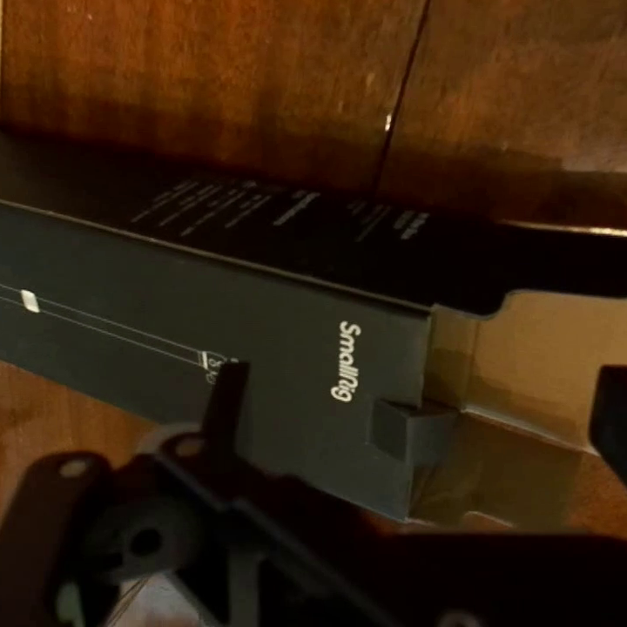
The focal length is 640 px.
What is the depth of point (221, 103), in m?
0.256
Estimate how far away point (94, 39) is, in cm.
27.3
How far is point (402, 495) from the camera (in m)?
0.212
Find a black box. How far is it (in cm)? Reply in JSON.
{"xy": [125, 268], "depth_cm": 22.3}
